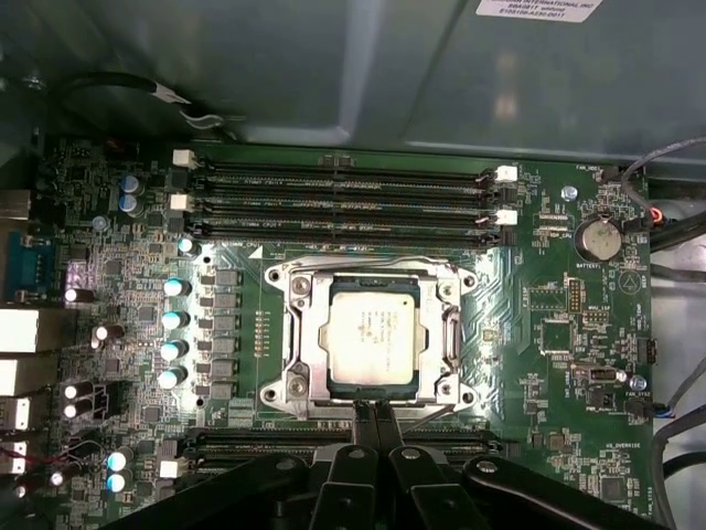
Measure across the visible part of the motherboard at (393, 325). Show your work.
True size ≈ 28.4 cm
Opposite edges: (75, 334), (650, 319)
Size in pixels = √((650 − 75)² + (334 − 319)²) = 575 px
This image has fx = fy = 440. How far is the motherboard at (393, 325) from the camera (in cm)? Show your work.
Depth = focal length × true size / size in pixels = 440 × 28.4 / 575 = 21.7 cm
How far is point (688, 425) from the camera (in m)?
0.19
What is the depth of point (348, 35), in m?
0.13
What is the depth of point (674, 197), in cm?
24.6
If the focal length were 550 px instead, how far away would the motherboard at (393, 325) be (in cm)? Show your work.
Depth = focal length × true size / size in pixels = 550 × 28.4 / 575 = 27.2 cm
